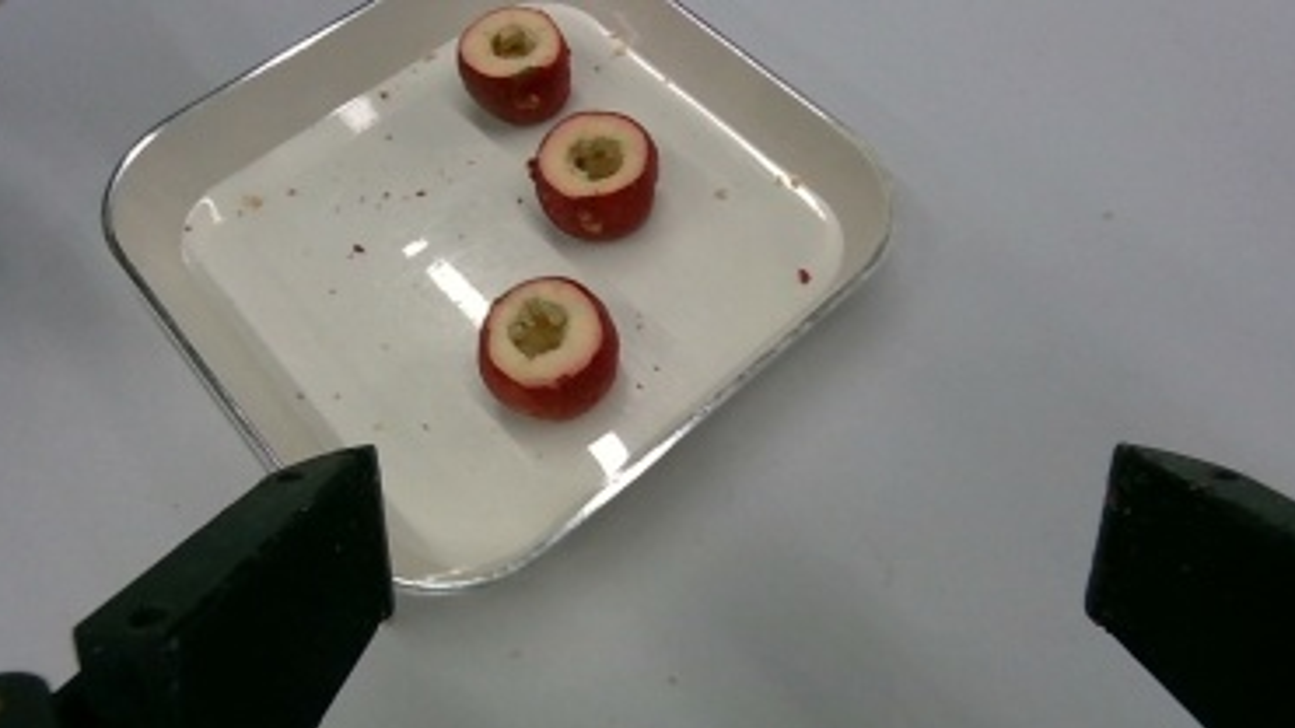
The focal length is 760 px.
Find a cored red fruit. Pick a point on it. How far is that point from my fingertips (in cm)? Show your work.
Where the fingertips would meet: at (727, 463), depth ≈ 11.2 cm
Cored red fruit: at (512, 43), depth ≈ 20.0 cm
Forward = object depth - fingertip depth = 20.0 - 11.2 = 8.8 cm
Right of the fingertips ≈ -5.0 cm
Down from the fingertips ≈ -10.5 cm
Total distance = √(forward² + right² + down²) = √(8.8² + (-5.0)² + (-10.5)²) = 14.6 cm
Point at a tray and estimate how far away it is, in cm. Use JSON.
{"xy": [327, 222], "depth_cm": 19.6}
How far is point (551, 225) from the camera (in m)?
0.194
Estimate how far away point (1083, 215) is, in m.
0.198
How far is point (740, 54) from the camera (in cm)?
19.5
